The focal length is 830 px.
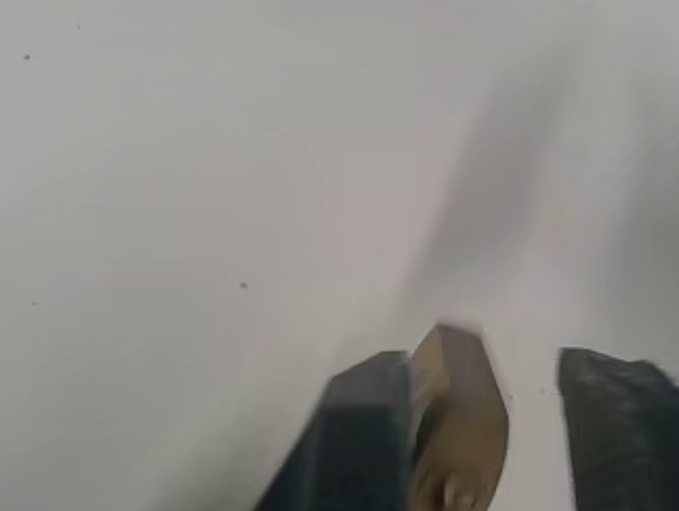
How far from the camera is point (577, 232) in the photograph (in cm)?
21.0

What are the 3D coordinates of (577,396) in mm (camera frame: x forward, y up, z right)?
(94, -17, 28)

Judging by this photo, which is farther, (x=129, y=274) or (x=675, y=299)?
(x=675, y=299)

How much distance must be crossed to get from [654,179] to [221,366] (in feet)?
0.52

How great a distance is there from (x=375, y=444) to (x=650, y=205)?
18.5 centimetres

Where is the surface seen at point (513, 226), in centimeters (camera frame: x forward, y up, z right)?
(20.2, 0.7, 4.3)

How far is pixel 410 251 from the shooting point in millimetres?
182

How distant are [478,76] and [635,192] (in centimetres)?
5.7

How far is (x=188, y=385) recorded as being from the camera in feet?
0.46

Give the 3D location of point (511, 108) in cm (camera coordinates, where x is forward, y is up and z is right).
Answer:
(24.0, 4.3, 5.0)

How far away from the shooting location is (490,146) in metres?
0.22

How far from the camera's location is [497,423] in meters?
0.10

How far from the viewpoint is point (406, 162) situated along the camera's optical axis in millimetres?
203

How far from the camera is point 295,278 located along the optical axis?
6.44 inches

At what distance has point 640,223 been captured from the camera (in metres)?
0.23

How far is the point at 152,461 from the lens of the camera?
12.8 cm

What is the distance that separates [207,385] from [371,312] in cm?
3.9

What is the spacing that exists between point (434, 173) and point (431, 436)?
11.0cm

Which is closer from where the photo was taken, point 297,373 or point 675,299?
point 297,373

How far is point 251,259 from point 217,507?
0.170 feet

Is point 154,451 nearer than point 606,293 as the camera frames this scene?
Yes
